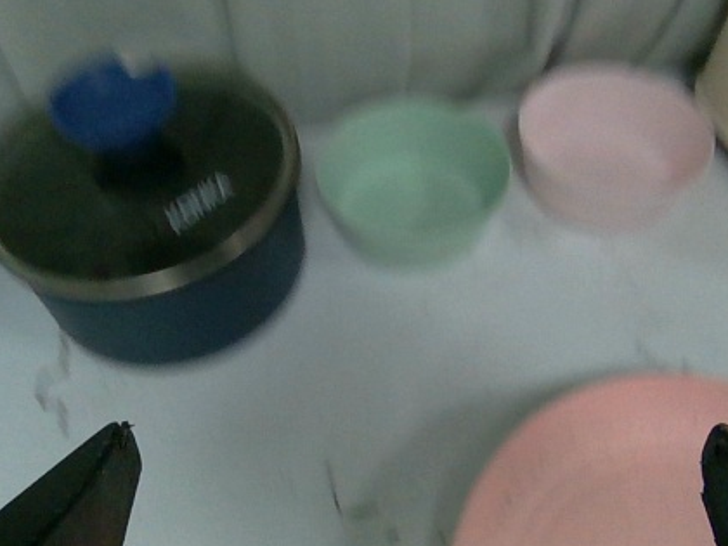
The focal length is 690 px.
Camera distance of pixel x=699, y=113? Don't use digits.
Four hundred fifty millimetres.
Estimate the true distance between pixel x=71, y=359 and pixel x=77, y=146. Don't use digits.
One hundred twenty-five millimetres.
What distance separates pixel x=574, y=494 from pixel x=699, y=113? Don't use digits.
Two hundred sixty-seven millimetres.
